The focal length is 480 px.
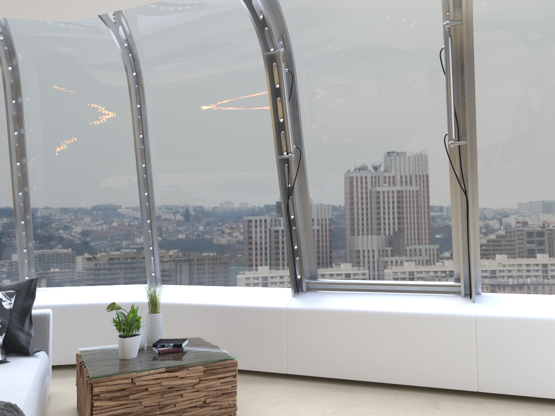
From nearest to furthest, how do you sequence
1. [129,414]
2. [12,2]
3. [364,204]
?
[129,414]
[12,2]
[364,204]

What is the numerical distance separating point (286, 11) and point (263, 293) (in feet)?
8.29

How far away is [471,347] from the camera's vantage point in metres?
3.68

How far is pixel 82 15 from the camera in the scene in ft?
11.6

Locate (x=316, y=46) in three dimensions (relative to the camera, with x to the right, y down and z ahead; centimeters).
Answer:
(34, -138, 410)

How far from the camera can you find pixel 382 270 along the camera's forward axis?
4.41 metres

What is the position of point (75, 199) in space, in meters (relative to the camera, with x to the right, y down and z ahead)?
(-2.09, -0.09, 4.97)

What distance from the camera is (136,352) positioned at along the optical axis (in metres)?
3.39

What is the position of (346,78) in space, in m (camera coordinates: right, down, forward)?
(0.59, -1.11, 4.12)

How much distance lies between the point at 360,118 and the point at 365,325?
1.76 metres

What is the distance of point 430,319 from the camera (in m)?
3.80

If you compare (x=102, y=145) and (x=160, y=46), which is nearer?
(x=160, y=46)

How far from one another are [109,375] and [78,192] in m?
2.55

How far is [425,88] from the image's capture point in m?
3.92

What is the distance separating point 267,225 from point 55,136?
2.30m

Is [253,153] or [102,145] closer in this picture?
[253,153]

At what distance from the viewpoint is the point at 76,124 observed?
189 inches

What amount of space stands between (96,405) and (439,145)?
3.17 m

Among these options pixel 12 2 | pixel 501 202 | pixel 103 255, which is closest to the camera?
pixel 12 2

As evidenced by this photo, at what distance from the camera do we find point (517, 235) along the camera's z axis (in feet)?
12.9

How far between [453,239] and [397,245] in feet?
1.59

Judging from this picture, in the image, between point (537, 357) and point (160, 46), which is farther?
point (160, 46)

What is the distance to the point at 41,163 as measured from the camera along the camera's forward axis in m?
4.83
